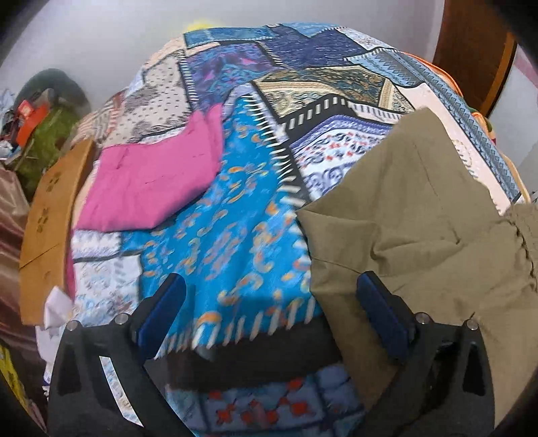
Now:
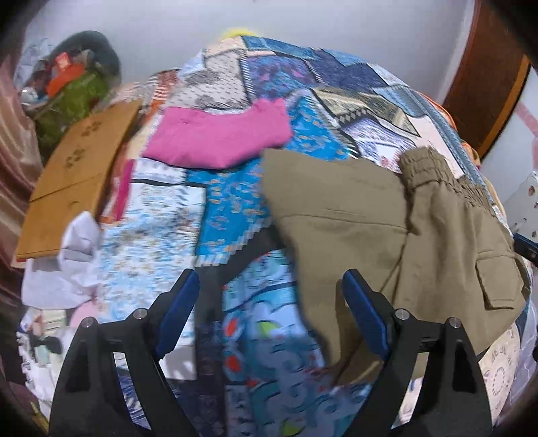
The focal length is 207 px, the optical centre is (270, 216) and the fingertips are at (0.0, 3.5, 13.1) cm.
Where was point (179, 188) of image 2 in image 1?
[114, 262]
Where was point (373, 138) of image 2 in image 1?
[338, 157]
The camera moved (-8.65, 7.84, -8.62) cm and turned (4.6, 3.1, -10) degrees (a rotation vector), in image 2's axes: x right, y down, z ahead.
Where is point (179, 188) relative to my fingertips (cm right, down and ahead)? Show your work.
Same point in image 1: (114, 262)
Lens distortion: too large to triangulate
Depth ~ 27.7 cm
Right of the camera ~ -13.1 cm
Down from the camera ~ -4.1 cm
From the fingertips = (right, down, depth) - fingertips = (-13.1, -4.1, 27.7) - (0.0, 3.5, 13.1) = (-13.1, -7.6, 14.6) cm
Would closing now pinch that exact spot? no
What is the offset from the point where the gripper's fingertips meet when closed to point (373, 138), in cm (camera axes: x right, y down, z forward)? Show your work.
Same point in image 1: (338, 157)
Lens distortion: too large to triangulate
Depth ~ 23.5 cm
Right of the camera ~ 13.6 cm
Down from the camera ~ -10.2 cm
From the fingertips = (right, down, depth) - fingertips = (13.6, -10.2, 23.5) - (0.0, 3.5, 13.1) = (13.6, -13.7, 10.4) cm
Would closing now pinch that exact spot? no
